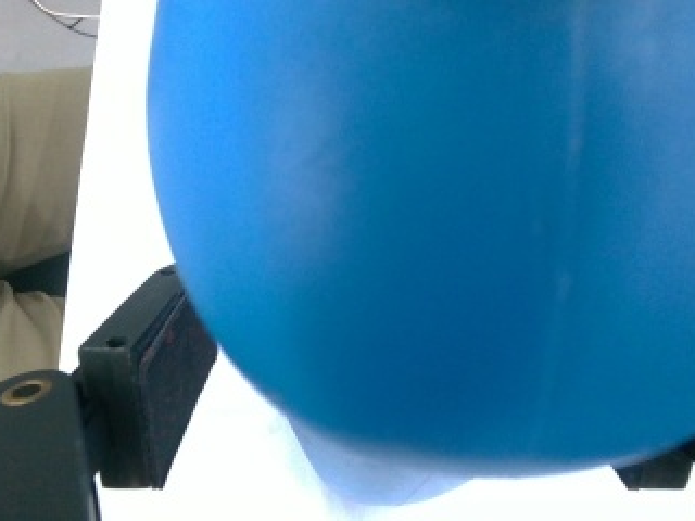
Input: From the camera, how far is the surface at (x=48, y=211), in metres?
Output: 0.384 metres.
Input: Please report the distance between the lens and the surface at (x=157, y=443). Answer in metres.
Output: 0.072 metres.
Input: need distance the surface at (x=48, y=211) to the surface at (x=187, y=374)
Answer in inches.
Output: 14.9 inches.
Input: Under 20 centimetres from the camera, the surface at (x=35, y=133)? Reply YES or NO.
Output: NO.
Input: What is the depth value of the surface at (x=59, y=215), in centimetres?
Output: 39.1 centimetres.
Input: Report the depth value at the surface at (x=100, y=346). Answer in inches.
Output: 2.6 inches.
